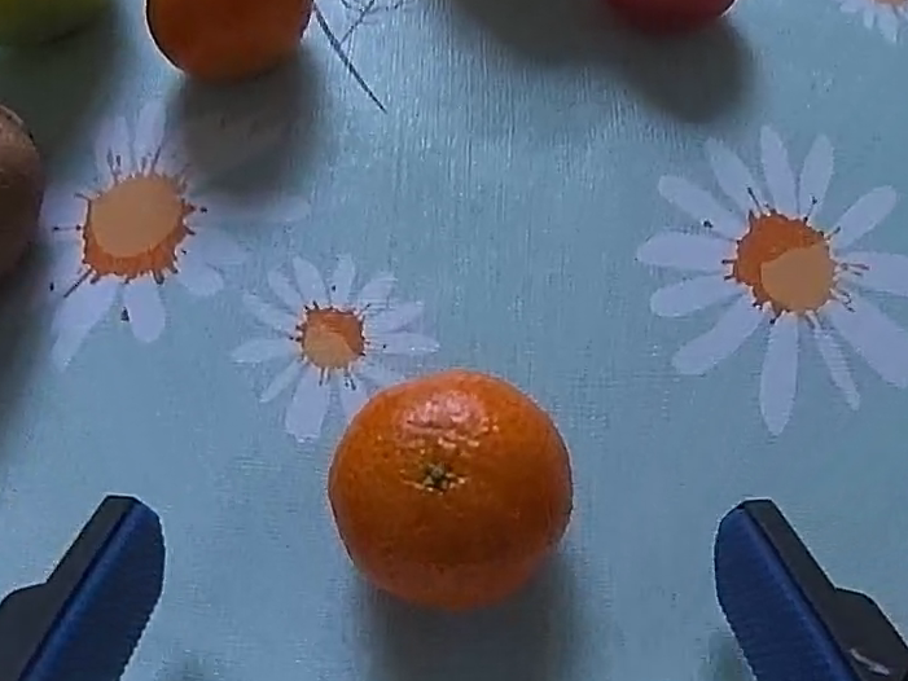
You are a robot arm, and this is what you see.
Before I do anything, I need to know how wide the tangerine at column 448, row 477 is. Answer: 34mm
